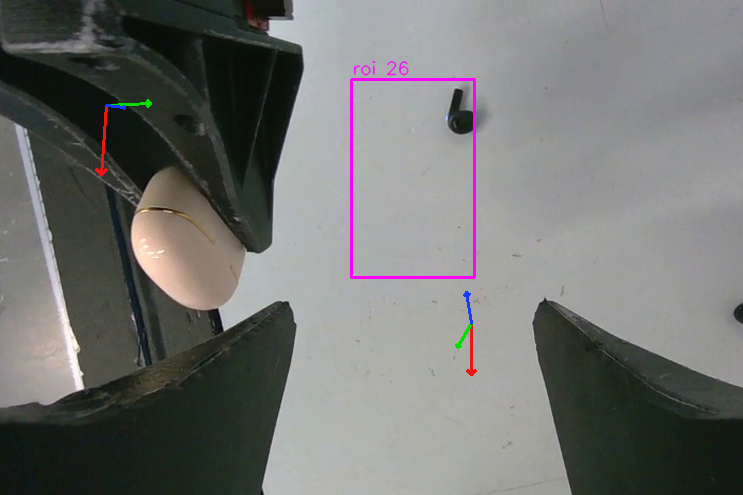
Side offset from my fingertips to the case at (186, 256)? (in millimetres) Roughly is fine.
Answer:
left by 74 millimeters
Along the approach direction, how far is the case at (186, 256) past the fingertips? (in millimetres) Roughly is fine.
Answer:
about 13 millimeters
